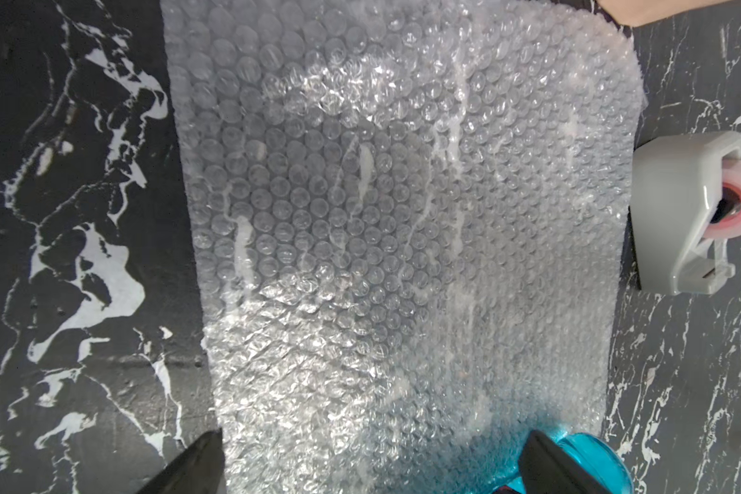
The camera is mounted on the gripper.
Operator: Robot self-check: advance 3 inches in gripper direction; still short of the bubble wrap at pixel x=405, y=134?
Robot: yes
Operator: How far vertically does the bubble wrap sit from the gripper's forward line, in the gripper's own frame? Answer in a sentence.
Robot: That's 2.8 inches up, gripper frame.
